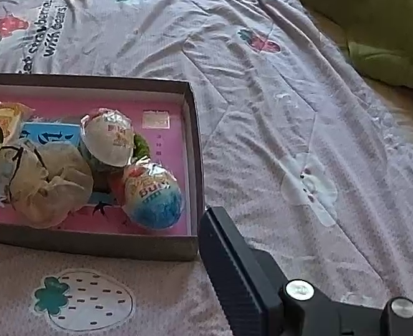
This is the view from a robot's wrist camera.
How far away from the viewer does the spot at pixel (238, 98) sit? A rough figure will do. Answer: I'd estimate 50 centimeters.
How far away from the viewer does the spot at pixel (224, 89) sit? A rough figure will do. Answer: I'd estimate 51 centimeters.
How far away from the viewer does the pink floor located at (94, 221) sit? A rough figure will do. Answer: I'd estimate 33 centimeters.
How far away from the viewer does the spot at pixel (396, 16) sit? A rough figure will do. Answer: I'd estimate 57 centimeters.
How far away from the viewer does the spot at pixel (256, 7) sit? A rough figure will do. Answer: I'd estimate 70 centimeters.
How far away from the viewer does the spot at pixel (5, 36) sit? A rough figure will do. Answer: I'd estimate 52 centimeters.
